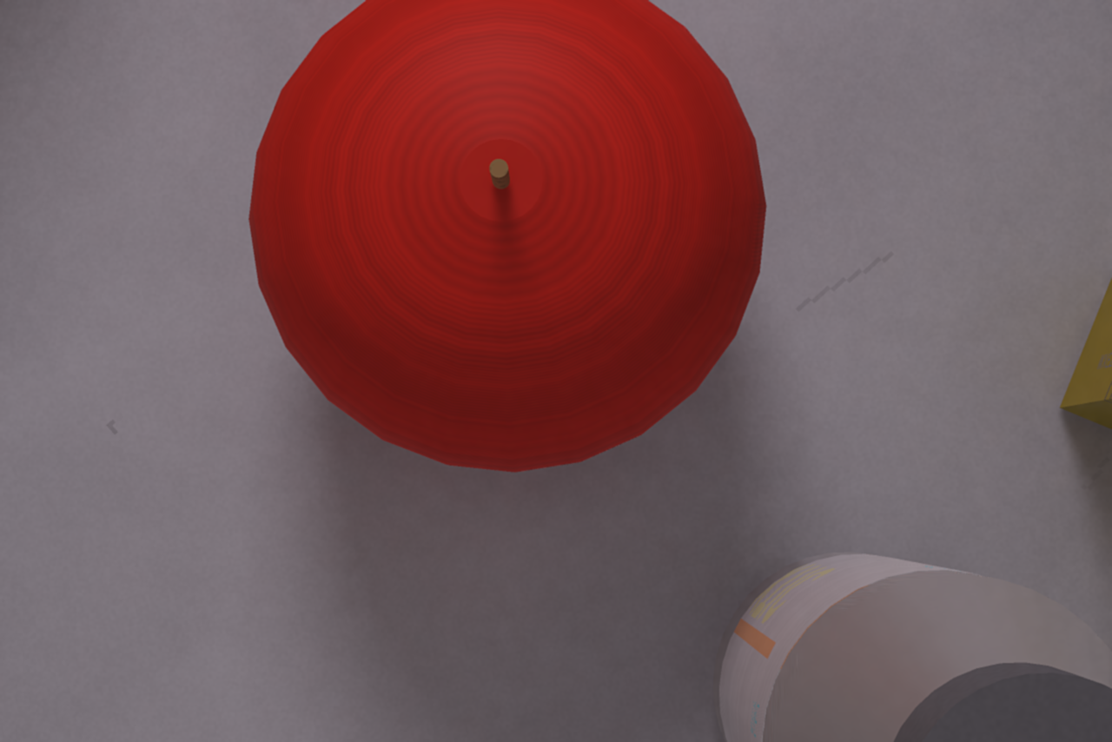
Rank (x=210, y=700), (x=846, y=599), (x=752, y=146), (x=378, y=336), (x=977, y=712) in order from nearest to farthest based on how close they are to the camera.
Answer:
(x=977, y=712), (x=846, y=599), (x=378, y=336), (x=752, y=146), (x=210, y=700)

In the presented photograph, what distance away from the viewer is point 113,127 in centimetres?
35.5

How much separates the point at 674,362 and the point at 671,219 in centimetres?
2.3

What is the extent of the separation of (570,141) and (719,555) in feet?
0.321

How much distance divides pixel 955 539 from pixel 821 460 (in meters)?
0.027

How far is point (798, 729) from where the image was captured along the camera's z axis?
24.3cm

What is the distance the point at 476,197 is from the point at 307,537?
0.094 m

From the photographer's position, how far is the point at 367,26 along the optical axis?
0.294 m

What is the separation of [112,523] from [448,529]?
5.9 centimetres

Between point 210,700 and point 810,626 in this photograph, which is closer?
point 810,626

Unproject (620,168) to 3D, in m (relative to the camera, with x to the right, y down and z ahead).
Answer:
(0.009, -0.028, 0.282)

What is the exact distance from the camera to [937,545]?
35.0 centimetres

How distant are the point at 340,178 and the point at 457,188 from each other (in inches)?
0.70

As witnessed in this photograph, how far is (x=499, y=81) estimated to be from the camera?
282 mm

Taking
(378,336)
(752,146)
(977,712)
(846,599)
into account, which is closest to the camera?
(977,712)

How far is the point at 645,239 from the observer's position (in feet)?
0.932

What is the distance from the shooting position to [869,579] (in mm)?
270

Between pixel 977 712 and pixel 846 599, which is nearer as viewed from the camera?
pixel 977 712

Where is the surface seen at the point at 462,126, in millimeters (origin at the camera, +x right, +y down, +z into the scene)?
(-13, -34, 281)

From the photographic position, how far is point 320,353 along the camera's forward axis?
29.8 centimetres

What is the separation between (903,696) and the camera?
0.741 ft

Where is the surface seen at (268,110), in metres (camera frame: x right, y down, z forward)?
(-0.051, -0.046, 0.355)
